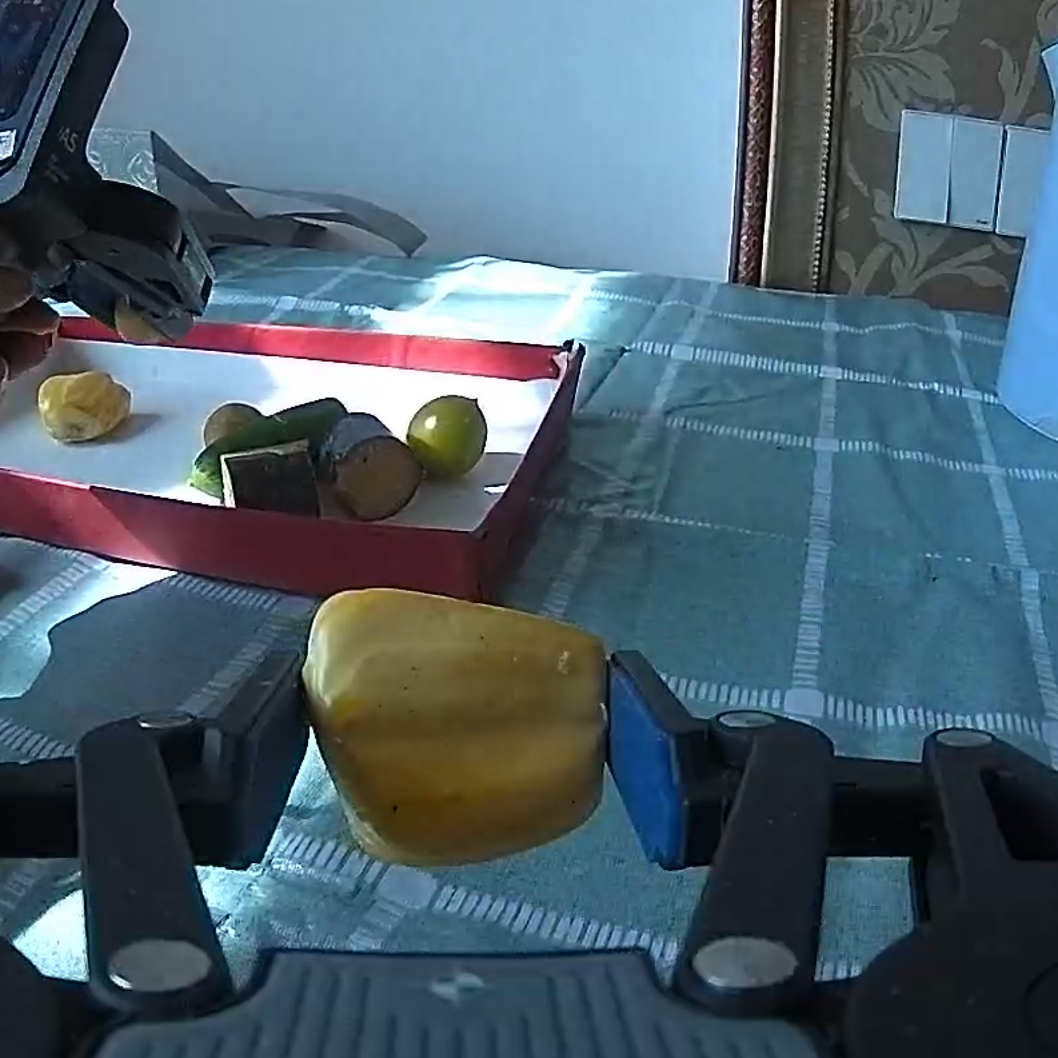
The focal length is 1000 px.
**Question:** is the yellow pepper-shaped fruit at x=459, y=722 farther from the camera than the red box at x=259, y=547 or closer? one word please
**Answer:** Closer

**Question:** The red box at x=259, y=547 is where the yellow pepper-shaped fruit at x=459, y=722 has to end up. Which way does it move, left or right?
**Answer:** Left

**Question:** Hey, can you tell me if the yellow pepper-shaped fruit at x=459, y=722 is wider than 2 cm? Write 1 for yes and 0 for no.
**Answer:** 1

